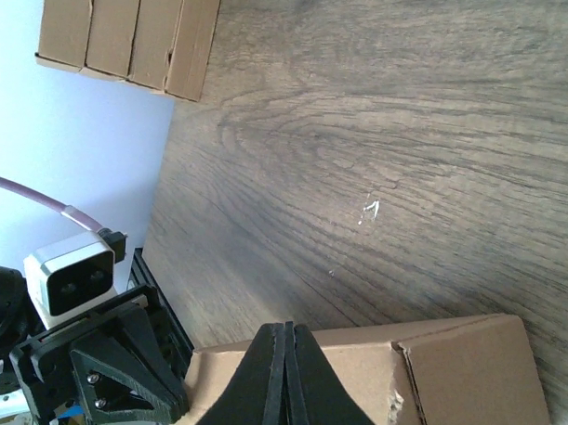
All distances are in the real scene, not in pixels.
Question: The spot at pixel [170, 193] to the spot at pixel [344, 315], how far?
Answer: Roughly 42.7 cm.

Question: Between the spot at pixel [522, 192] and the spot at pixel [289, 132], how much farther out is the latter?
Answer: 16.9 cm farther.

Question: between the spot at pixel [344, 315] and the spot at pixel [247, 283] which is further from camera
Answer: Looks like the spot at pixel [247, 283].

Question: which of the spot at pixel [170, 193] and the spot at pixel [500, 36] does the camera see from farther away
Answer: That's the spot at pixel [170, 193].

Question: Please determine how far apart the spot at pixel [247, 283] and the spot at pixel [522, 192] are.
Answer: ~27.0 cm

